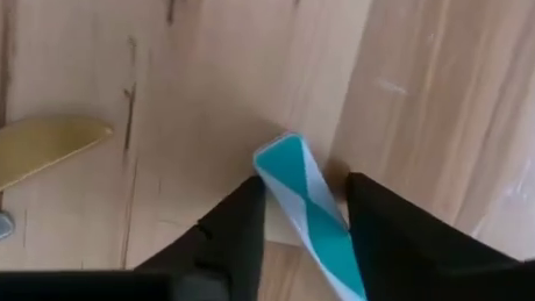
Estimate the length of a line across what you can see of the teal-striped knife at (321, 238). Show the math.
Actual size ≈ 1.2 cm
Edge pixels: (306, 246), (347, 226)
Size in the image = √((347 − 306)² + (246 − 226)²) = 46 px
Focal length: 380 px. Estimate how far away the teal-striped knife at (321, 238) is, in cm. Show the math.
Depth = focal length × actual size ÷ size in the image = 380 × 1.2 ÷ 46 = 9.9 cm
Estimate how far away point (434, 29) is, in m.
0.104
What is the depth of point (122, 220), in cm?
10.9
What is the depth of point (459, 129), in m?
0.111
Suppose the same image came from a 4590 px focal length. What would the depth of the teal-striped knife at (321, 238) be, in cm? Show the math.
Depth = focal length × actual size ÷ size in the image = 4590 × 1.2 ÷ 46 = 119.7 cm
